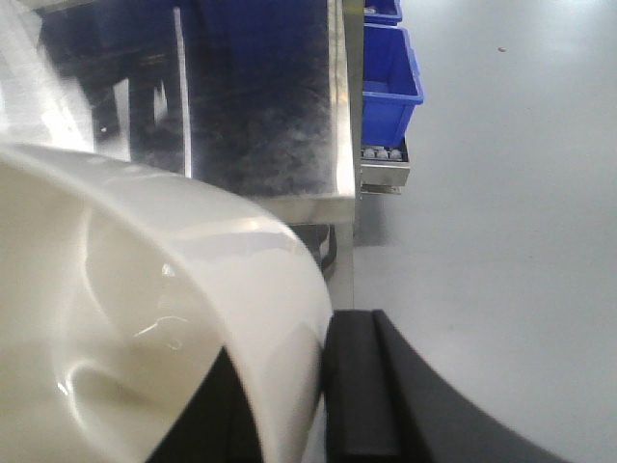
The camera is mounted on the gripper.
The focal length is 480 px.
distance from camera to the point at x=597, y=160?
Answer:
About 1545 millimetres
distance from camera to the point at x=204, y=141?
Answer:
About 492 millimetres
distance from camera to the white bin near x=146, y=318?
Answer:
About 168 millimetres
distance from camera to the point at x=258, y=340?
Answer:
About 85 millimetres
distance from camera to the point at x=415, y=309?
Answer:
About 1232 millimetres
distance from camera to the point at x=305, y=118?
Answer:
About 513 millimetres
